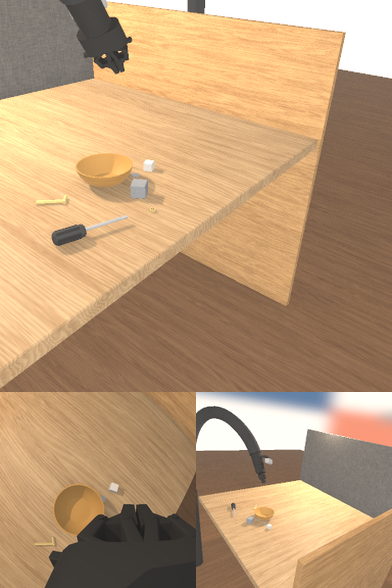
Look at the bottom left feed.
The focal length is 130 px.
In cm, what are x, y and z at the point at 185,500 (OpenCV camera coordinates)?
(93.1, 11.5, 113.1)

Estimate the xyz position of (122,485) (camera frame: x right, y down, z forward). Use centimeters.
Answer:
(7.0, -1.2, 35.6)

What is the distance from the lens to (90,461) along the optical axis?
0.352m

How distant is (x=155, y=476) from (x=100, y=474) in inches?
7.01

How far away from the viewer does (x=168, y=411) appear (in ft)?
1.438

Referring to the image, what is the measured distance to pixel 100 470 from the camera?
1.158 feet

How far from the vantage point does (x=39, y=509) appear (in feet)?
1.020

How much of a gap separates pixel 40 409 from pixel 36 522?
35.8 cm

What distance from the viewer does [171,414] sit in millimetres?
439

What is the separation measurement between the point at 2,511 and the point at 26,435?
232 mm

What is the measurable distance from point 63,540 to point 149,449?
0.386 metres

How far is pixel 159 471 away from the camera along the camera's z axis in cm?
38.5

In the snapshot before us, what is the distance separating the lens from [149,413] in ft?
1.391

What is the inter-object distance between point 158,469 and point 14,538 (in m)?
0.493

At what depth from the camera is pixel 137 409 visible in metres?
0.416

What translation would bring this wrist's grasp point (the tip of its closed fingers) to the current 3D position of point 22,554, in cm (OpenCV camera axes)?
(-24.4, 15.2, 18.4)

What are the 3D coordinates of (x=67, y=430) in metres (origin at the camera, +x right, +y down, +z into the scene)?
(-0.100, -0.180, 0.355)

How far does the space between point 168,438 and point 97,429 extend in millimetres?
283

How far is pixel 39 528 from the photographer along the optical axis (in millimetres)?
302
